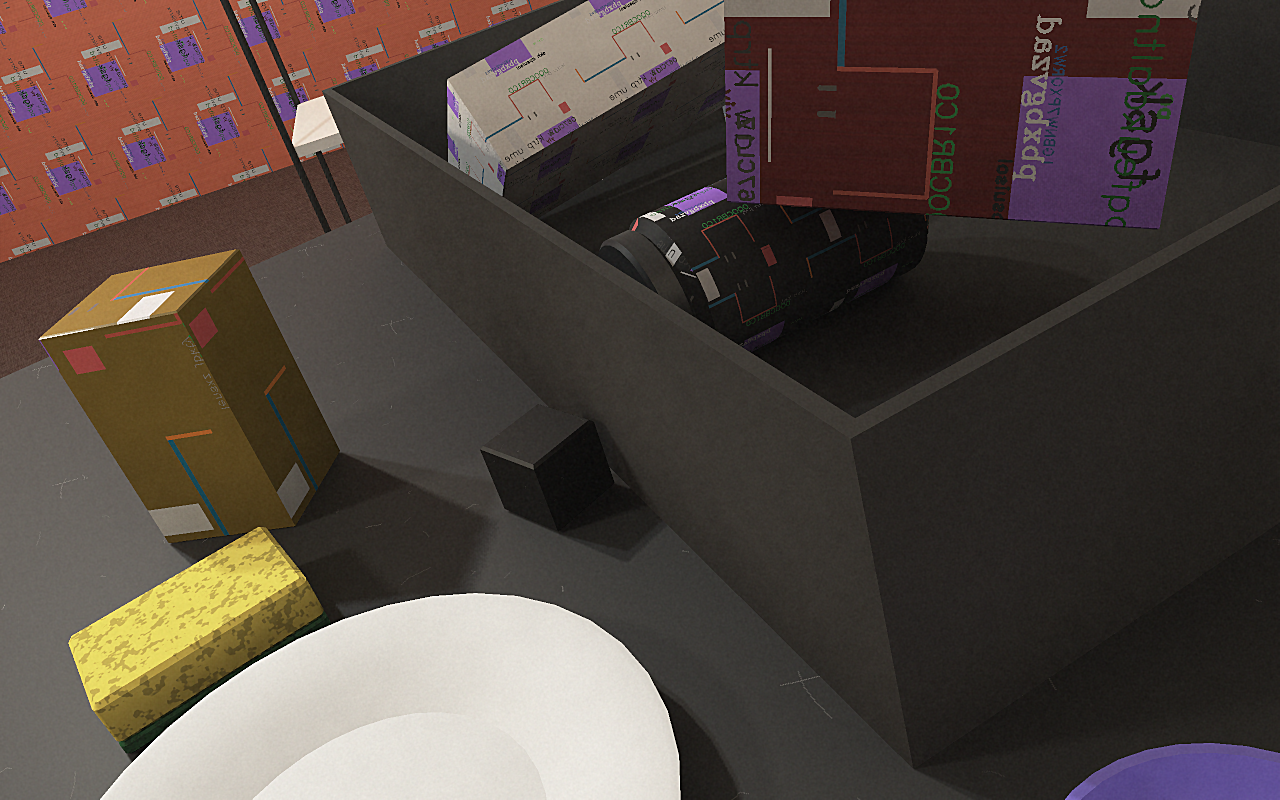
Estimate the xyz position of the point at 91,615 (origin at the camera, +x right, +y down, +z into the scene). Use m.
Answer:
(-0.251, 0.098, 0.489)

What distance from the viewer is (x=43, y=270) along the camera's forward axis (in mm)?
3524

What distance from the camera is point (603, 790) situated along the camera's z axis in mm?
319

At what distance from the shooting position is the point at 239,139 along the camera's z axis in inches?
147.54

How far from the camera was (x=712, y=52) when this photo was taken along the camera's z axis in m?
0.63

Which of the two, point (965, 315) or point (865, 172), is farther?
point (965, 315)

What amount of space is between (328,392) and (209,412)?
145 millimetres

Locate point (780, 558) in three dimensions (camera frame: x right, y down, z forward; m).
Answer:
(0.043, 0.049, 0.331)

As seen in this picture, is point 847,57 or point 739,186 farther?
point 739,186

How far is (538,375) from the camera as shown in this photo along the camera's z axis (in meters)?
0.53

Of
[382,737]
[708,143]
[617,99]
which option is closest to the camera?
[382,737]

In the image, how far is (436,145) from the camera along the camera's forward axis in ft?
2.56

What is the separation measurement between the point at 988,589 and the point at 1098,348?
72mm

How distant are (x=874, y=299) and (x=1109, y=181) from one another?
15.3 cm

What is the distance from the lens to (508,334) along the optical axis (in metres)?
0.55

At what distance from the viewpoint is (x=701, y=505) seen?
38.0 cm

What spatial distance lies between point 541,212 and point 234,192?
3331mm
